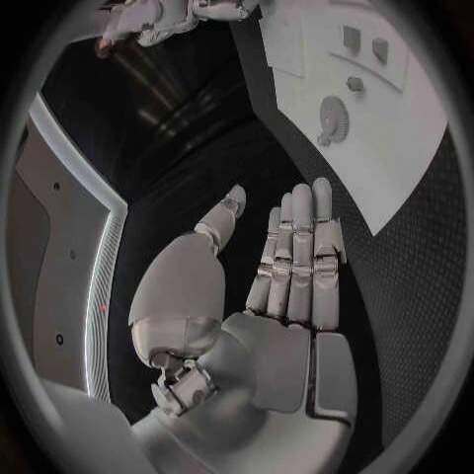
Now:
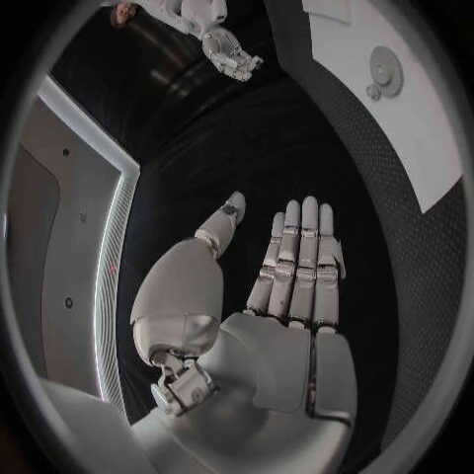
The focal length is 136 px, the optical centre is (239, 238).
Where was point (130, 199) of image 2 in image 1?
[119, 237]
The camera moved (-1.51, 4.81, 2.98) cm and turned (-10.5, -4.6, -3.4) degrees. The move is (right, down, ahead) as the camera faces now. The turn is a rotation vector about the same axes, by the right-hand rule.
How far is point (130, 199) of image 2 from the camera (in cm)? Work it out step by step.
Same point in image 1: (119, 237)
Lens distortion: too large to triangulate
Depth by eye ≈ 147.1 cm
